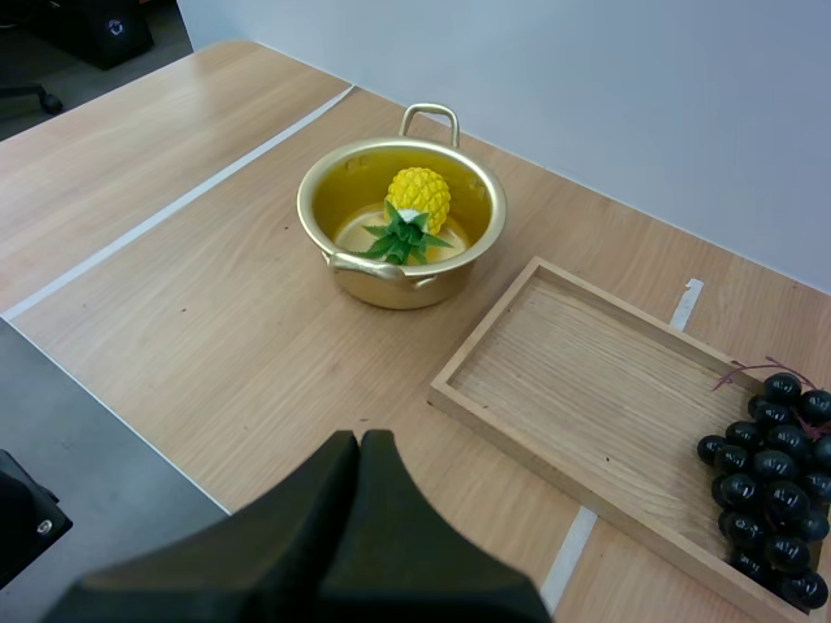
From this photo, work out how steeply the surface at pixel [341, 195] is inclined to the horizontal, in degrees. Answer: 76
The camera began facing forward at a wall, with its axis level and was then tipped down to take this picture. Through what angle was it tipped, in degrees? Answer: 53
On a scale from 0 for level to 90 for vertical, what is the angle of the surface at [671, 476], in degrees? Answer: 1
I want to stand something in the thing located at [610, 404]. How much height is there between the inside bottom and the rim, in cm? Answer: 1.5
